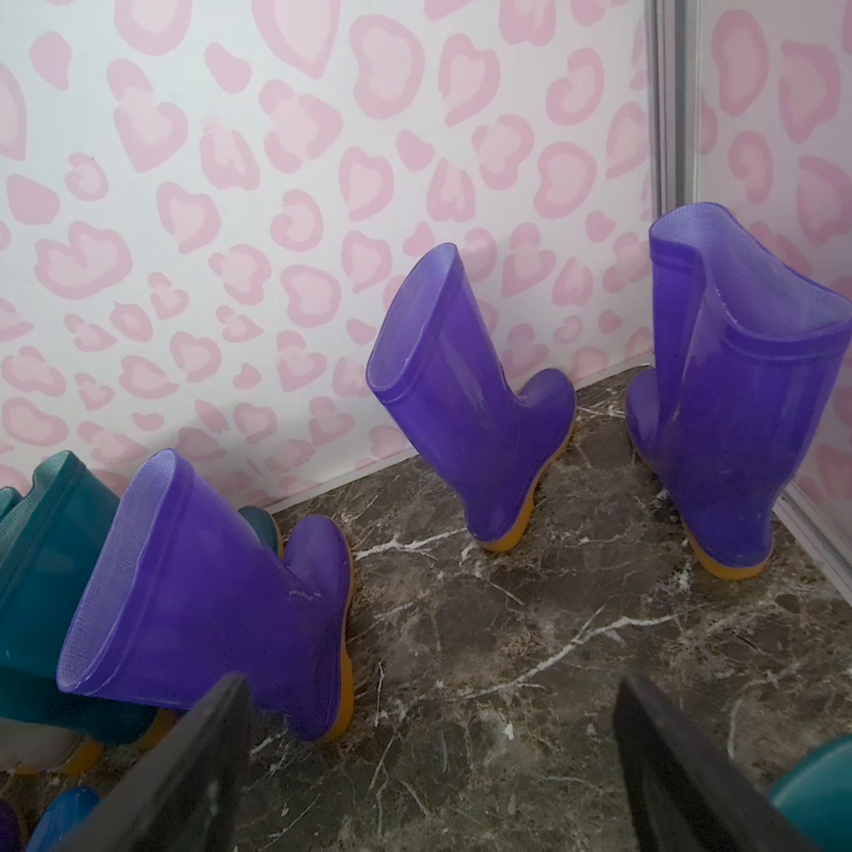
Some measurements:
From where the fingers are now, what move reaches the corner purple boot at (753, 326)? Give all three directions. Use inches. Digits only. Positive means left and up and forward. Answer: [-6.6, +0.8, +7.2]
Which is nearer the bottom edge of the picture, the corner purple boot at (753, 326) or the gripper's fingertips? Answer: the gripper's fingertips
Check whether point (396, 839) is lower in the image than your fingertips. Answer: yes
